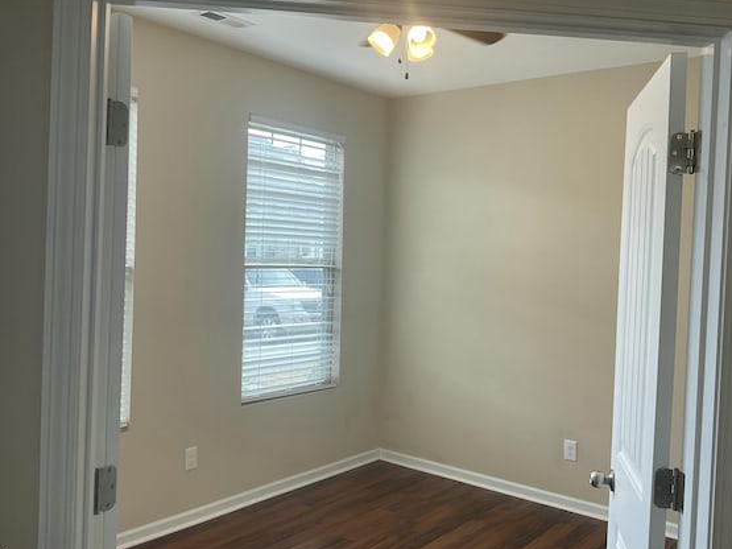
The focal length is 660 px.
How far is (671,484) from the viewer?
55.6 inches

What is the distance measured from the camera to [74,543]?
1245 mm

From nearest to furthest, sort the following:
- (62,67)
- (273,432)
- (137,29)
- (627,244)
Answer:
(62,67) < (627,244) < (137,29) < (273,432)

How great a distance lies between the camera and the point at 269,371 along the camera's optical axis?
13.3 feet

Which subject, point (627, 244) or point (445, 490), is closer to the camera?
point (627, 244)

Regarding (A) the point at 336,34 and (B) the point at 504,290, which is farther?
(B) the point at 504,290

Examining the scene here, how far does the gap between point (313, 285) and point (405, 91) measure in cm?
150

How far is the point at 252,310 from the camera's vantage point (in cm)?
391

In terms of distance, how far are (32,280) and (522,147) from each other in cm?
344

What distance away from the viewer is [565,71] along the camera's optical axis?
3922 mm

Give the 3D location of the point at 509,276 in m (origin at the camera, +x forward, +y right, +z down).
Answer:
(4.23, 0.92, 0.01)

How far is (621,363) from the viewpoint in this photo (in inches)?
76.1

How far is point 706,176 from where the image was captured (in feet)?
4.34

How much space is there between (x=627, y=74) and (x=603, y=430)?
2057 millimetres

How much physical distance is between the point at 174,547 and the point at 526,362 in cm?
228

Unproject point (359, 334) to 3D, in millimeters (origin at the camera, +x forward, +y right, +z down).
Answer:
(4697, -46, 425)

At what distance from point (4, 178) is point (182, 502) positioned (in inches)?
108

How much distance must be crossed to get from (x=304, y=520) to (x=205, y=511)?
55cm

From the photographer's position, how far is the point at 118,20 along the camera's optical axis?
1.31 meters

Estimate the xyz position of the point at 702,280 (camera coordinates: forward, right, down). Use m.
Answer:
(1.32, 0.68, 0.01)

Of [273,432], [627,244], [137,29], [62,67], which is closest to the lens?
[62,67]

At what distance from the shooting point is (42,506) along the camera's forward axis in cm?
123

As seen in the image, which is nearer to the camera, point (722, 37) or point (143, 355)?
point (722, 37)
